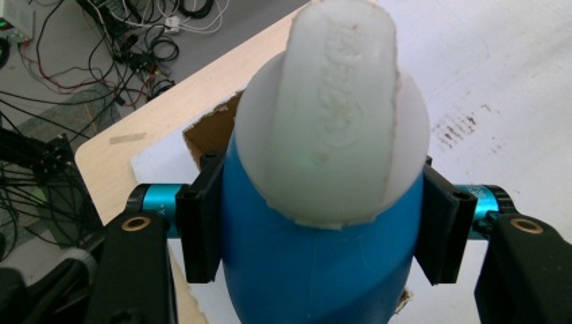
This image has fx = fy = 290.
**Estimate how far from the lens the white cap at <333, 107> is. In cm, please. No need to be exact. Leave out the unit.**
6

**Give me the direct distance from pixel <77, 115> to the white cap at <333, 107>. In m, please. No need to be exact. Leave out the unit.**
1.71

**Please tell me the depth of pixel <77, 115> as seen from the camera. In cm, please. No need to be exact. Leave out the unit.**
141

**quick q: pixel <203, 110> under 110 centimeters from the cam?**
Yes.

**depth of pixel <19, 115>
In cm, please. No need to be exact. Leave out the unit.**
144

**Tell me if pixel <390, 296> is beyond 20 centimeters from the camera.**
No.

